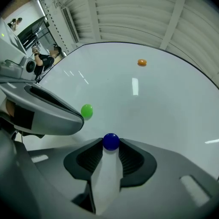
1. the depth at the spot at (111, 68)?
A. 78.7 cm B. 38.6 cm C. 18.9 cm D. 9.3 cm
C
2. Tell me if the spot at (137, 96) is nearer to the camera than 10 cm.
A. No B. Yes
A
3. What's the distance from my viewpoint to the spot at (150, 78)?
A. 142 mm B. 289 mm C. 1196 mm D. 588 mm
A
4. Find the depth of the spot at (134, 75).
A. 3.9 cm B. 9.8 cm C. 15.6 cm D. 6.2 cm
C
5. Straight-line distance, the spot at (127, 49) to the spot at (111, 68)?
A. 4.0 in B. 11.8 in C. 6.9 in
C
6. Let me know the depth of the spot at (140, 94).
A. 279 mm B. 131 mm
B
